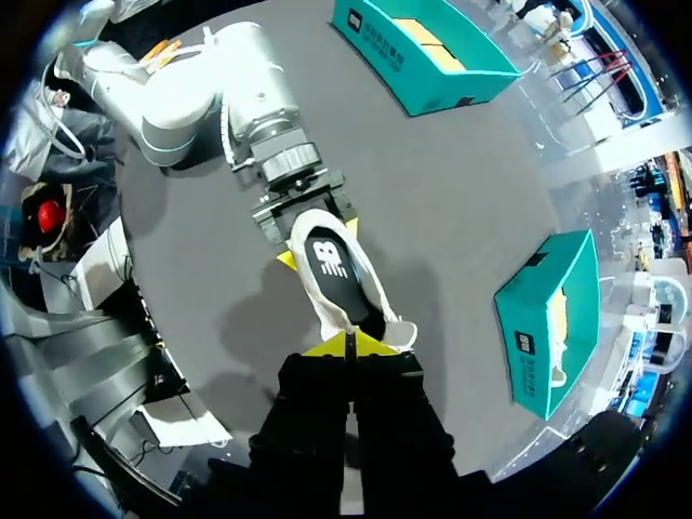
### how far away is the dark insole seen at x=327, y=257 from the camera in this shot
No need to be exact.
31cm

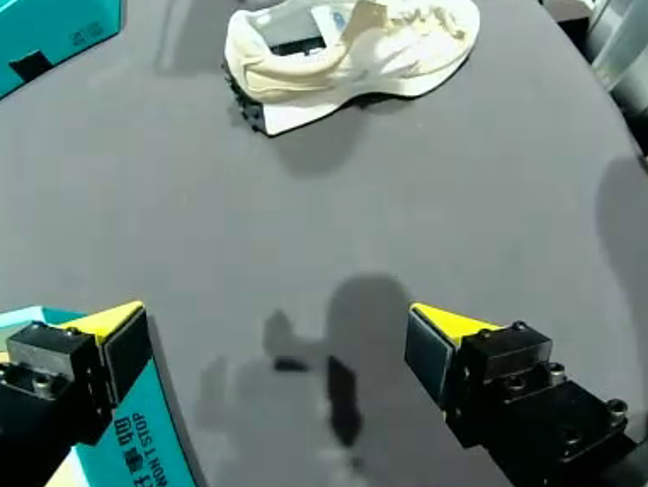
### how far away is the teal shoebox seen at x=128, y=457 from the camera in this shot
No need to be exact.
20cm

